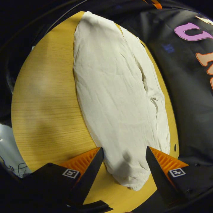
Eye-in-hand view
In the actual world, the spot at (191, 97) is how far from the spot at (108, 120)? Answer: The estimated distance from the spot at (108, 120) to the spot at (191, 97) is 0.673 metres.
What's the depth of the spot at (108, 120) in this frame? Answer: The spot at (108, 120) is at a depth of 0.173 metres.
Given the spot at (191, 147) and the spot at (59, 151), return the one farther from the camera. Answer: Of the spot at (191, 147) and the spot at (59, 151), the more distant from the viewpoint is the spot at (191, 147).
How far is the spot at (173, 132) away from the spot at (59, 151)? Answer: The 3D distance between the spot at (173, 132) and the spot at (59, 151) comes to 0.601 metres.
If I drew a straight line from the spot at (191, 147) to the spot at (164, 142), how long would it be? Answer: From the spot at (191, 147) to the spot at (164, 142) it is 0.438 metres.
